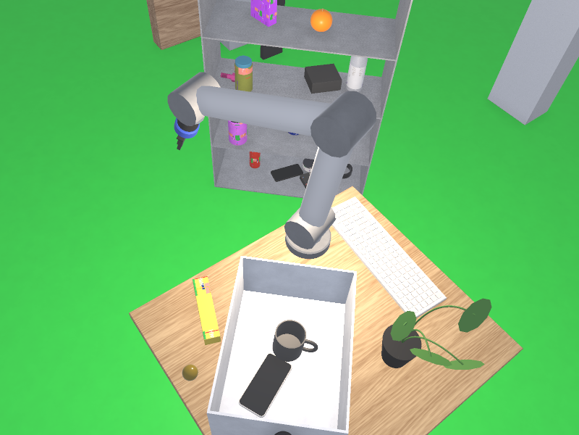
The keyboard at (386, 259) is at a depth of 5.0 ft.
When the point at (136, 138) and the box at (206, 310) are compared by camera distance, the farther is the point at (136, 138).
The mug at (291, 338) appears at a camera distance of 4.5 ft.
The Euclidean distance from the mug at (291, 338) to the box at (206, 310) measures 0.8 ft.
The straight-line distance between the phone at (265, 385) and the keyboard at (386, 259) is 1.7 ft.
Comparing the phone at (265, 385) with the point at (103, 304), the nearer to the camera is the phone at (265, 385).
